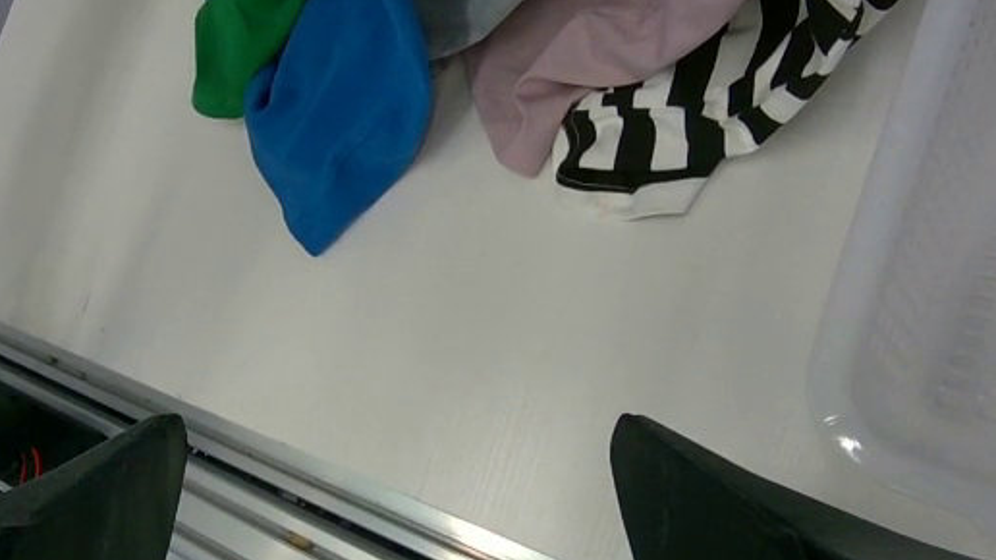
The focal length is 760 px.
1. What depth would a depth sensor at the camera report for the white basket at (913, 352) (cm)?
32.5
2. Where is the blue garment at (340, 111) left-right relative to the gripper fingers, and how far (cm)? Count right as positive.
-3.9
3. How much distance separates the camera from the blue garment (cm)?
48.7
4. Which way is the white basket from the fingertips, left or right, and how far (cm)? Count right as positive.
22.3
